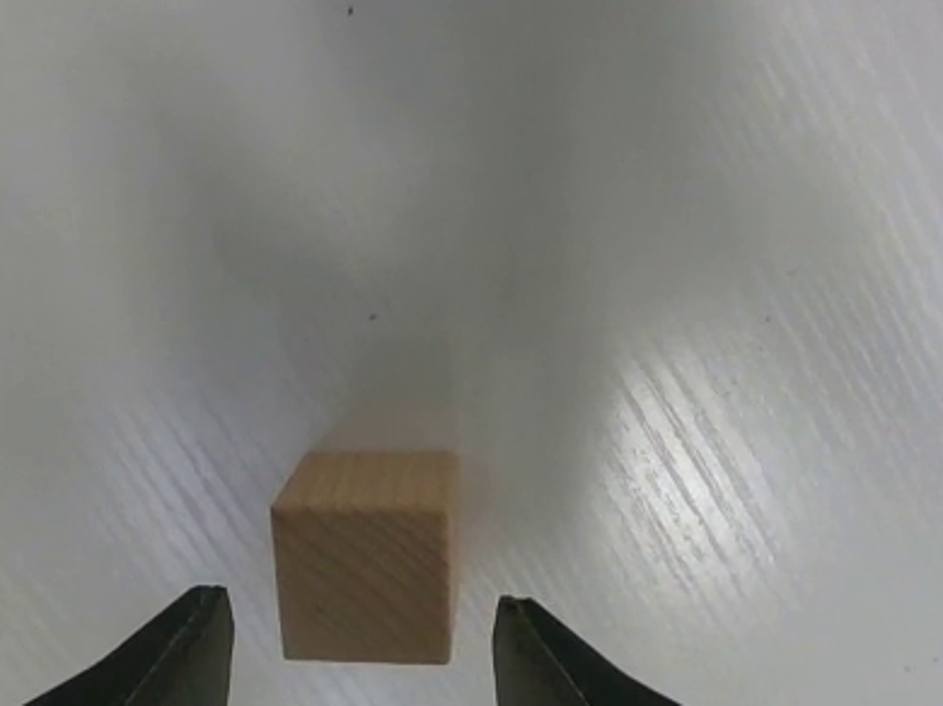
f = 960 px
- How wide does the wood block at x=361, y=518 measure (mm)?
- 29 mm.
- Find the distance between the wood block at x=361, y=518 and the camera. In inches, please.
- 5.9 in.
